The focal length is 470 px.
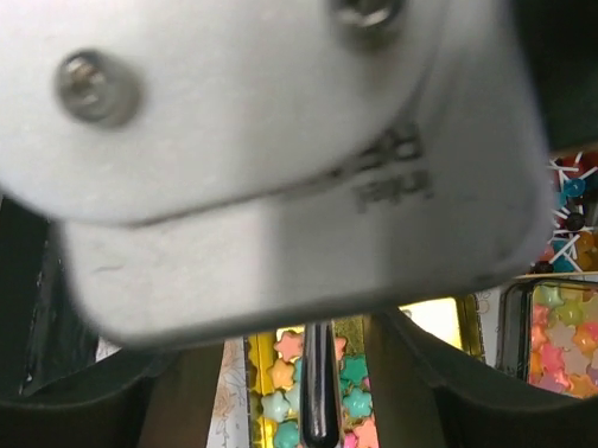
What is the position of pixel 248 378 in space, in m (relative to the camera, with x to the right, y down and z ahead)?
(-0.038, 0.116, 0.346)

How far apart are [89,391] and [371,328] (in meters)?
0.08

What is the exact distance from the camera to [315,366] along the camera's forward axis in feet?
0.43

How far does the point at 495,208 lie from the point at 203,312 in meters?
0.03

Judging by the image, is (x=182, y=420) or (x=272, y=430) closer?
(x=182, y=420)

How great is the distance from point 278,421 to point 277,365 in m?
0.04

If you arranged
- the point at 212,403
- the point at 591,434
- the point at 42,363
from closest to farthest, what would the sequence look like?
1. the point at 591,434
2. the point at 212,403
3. the point at 42,363

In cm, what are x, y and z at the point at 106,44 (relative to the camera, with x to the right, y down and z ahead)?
(-1.6, -1.5, 3.8)

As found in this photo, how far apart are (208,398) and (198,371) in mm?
15

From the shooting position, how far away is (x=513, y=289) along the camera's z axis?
0.35m

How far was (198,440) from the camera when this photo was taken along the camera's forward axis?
10.7cm

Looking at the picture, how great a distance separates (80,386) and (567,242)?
0.36 m

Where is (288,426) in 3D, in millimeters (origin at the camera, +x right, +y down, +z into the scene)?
(-8, 158, 356)

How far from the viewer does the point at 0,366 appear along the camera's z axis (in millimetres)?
419

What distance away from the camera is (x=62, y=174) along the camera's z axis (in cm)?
4.1

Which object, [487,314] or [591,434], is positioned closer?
[591,434]

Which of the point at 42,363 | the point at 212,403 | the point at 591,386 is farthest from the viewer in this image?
the point at 42,363

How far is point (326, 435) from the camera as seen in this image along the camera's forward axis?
0.12m

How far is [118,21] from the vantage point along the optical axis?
3.8cm

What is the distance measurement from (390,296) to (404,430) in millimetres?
59

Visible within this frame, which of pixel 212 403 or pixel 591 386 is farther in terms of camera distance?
pixel 591 386

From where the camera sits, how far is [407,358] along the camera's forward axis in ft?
0.29

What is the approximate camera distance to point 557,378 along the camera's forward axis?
33.8 centimetres
